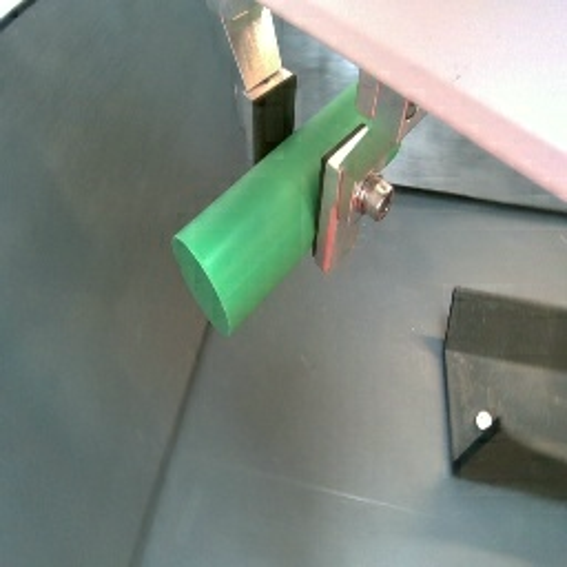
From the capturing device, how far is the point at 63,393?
214mm

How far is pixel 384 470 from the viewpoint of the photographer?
0.254 m

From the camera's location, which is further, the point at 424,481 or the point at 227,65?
the point at 227,65

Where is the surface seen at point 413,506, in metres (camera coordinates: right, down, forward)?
(0.096, 0.117, 0.243)

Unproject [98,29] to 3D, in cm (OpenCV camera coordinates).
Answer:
(-14.8, -15.9, 28.4)

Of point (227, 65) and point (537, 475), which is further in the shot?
point (227, 65)

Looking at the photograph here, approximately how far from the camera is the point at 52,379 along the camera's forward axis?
0.211 metres

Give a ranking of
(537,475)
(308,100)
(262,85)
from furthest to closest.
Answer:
(308,100), (537,475), (262,85)

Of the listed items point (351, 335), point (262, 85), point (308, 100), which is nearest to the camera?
point (262, 85)

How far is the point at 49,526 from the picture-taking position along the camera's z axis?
197mm

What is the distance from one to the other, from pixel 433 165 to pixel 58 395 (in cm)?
37.5

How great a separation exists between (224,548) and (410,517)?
0.129 metres

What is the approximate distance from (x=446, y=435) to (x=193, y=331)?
0.693 ft

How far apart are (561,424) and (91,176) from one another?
37.9 cm

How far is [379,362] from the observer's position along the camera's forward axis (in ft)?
0.968

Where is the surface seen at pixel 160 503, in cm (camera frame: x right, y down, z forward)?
(-8.3, 11.7, 24.6)

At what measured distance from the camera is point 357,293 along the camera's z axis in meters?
0.328

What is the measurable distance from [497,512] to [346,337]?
0.142m

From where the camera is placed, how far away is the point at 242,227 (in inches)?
4.86

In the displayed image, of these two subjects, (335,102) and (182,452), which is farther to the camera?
(182,452)

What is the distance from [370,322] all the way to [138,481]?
210 mm

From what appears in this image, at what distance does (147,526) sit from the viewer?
0.239 meters

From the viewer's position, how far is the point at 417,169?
0.376 m
